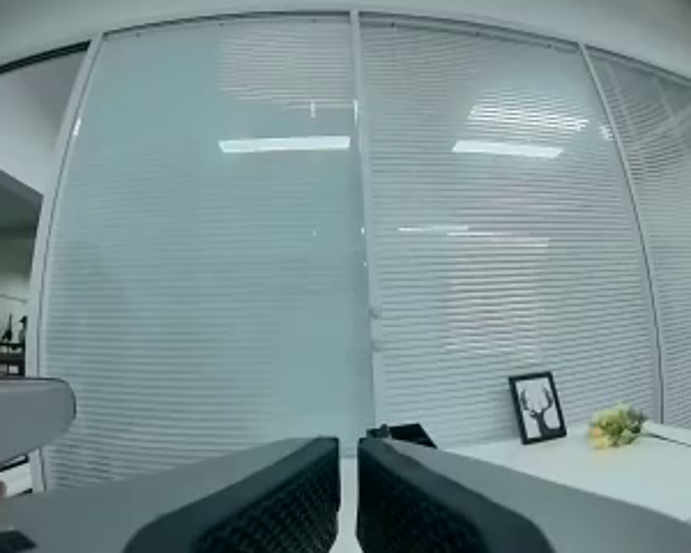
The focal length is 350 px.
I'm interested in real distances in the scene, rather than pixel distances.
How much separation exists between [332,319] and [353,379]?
0.19 meters

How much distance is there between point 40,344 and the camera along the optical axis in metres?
0.97

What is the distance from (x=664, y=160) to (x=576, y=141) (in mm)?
555

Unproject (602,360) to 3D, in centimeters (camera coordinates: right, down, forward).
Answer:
(91.4, 30.1, 105.7)

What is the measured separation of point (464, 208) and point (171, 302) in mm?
1014

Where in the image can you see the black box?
[406, 432]

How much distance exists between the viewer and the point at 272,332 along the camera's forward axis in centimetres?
103.3

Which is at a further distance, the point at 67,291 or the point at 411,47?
the point at 411,47

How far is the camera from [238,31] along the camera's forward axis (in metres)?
1.26

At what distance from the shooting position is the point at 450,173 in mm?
1167

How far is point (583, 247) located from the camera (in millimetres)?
1138

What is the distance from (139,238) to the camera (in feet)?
3.52

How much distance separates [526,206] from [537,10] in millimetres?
1183

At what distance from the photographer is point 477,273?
1101 mm

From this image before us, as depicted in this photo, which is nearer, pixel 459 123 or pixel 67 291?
pixel 67 291

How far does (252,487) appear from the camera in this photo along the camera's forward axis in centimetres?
7.2

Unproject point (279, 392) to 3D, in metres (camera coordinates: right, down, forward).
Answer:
(-0.195, 0.346, 0.997)
